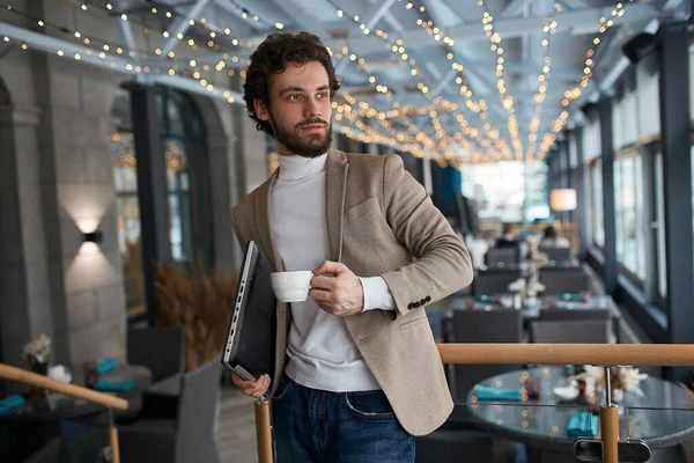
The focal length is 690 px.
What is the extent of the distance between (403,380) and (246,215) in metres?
0.54

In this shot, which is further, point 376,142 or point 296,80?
point 376,142

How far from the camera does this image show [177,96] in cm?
921

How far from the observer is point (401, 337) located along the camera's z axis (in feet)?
4.93

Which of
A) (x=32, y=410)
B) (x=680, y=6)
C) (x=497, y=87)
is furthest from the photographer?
(x=497, y=87)

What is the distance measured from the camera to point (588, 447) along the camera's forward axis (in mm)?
1779

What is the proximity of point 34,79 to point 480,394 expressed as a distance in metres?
5.04

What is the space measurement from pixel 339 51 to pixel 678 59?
2.86 metres

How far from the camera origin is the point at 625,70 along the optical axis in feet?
32.3

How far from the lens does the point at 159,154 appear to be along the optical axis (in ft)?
21.9

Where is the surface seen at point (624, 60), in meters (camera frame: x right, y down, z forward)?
(3.52, -2.17, 8.77)

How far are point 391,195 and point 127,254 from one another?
7.02 metres

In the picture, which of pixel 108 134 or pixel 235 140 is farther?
pixel 235 140

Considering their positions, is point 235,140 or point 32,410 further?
point 235,140

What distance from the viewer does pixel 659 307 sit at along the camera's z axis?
8.52m

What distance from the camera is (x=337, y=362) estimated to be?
1.50 meters

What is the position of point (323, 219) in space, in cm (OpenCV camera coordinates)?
(-5, -3, 154)

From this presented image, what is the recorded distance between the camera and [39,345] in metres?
4.17

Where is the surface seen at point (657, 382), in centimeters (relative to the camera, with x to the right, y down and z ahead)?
(157, 77, 350)

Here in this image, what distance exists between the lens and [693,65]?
20.7ft

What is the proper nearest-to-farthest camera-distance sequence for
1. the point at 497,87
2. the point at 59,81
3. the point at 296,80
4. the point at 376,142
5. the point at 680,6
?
the point at 296,80, the point at 680,6, the point at 59,81, the point at 497,87, the point at 376,142

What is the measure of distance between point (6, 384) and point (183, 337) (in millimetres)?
1711

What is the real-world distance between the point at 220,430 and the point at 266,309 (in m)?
4.43
